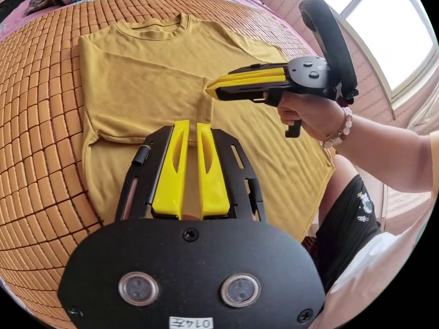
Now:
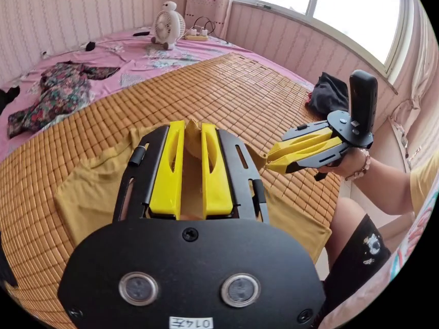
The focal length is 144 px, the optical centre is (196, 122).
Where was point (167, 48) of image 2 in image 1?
out of view
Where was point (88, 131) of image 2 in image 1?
[131, 7]
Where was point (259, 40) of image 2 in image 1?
[291, 14]
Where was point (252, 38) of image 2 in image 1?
[286, 10]
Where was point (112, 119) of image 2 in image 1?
[159, 6]
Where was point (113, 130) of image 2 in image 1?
[160, 11]
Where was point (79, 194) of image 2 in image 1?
[112, 43]
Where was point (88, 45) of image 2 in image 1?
out of view
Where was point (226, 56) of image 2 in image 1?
[261, 10]
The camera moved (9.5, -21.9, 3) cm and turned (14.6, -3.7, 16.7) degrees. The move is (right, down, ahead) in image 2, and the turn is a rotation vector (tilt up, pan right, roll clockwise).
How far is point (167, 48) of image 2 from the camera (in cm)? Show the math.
In image 1: out of view, so can't triangulate
Estimated depth ≈ 88.1 cm
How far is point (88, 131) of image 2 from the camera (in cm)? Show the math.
In image 1: (131, 7)
Lens distortion: too large to triangulate
Estimated depth ≈ 39.1 cm
